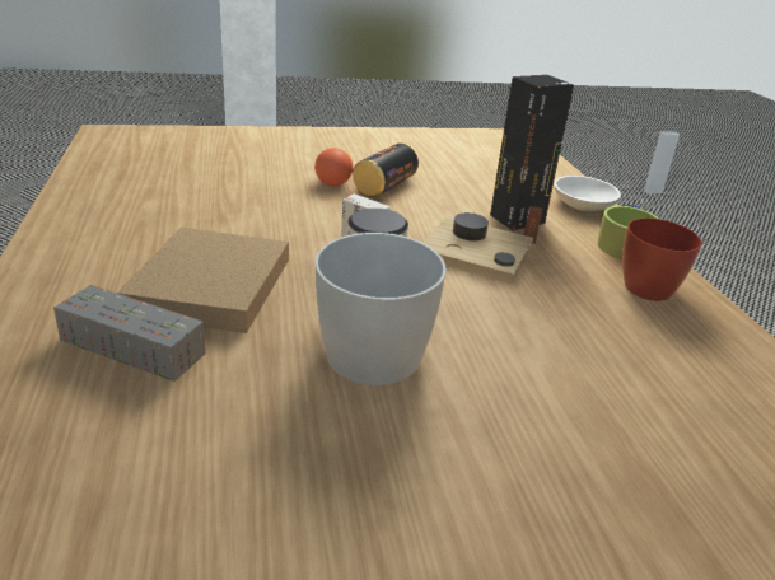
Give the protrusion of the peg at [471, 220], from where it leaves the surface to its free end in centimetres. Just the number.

2.1

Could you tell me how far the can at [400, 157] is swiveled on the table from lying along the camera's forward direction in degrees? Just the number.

30

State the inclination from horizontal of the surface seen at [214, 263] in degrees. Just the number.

0

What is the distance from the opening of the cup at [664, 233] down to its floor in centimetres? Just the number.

8.6

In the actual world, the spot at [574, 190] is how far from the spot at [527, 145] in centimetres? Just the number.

25.3

